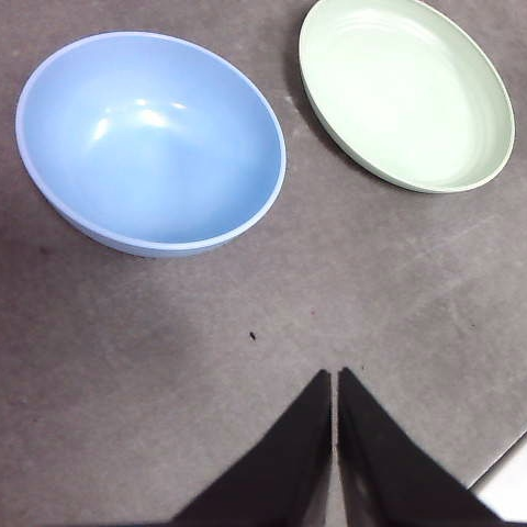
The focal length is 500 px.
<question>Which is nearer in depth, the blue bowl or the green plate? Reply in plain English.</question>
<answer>The blue bowl, by the look of it.</answer>
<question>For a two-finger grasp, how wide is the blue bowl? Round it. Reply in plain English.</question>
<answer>I'd put it at 0.13m.</answer>
